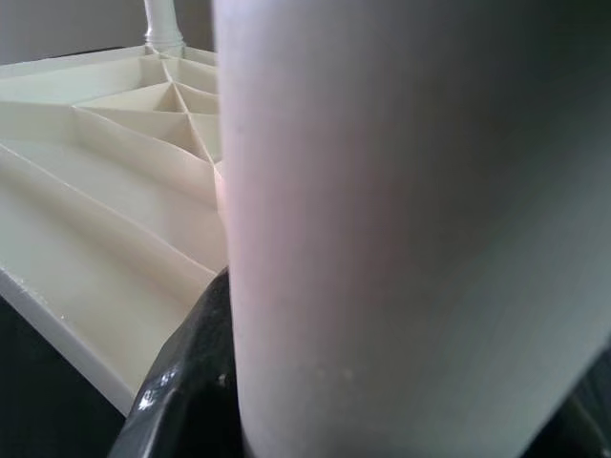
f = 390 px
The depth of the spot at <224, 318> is 0.06 metres.
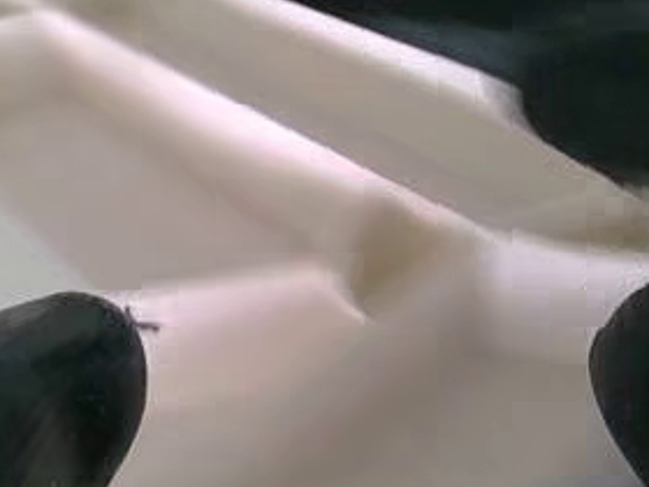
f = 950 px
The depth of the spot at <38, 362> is 0.08 metres.
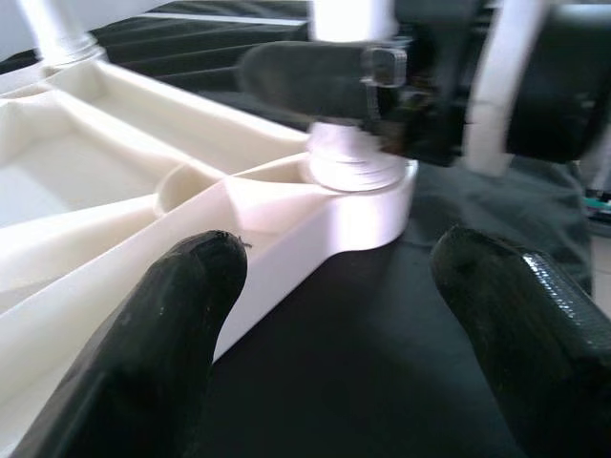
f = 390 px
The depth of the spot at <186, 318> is 0.07 metres.
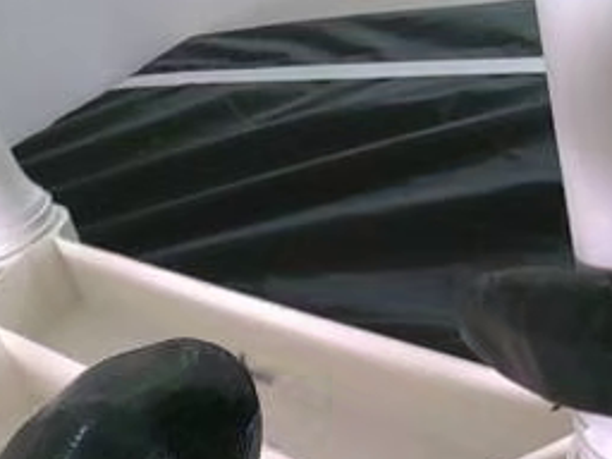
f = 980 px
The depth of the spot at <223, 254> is 0.50 metres.
